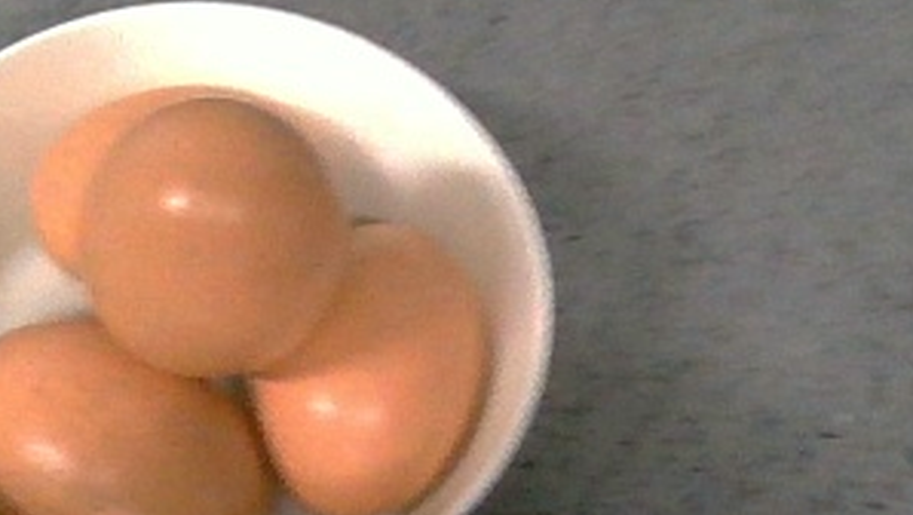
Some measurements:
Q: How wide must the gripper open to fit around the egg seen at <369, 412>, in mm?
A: 32 mm
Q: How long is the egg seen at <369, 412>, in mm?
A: 52 mm
